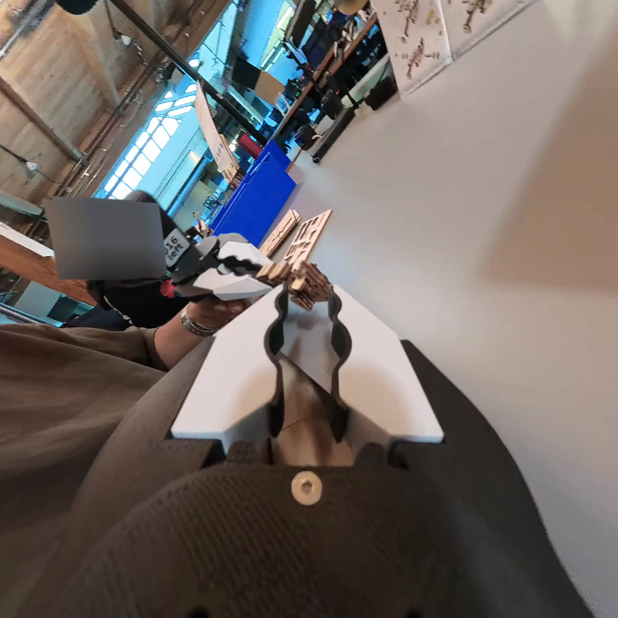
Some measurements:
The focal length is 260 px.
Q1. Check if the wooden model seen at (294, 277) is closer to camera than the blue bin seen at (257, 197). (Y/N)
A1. Y

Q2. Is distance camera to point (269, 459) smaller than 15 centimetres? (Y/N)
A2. N

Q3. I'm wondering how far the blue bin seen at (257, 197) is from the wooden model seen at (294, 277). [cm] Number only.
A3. 56.7

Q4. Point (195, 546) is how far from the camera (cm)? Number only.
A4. 4.3

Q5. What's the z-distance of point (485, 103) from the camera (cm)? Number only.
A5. 23.3

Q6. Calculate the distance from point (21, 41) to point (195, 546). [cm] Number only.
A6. 530.5

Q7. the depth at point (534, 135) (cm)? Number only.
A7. 17.2

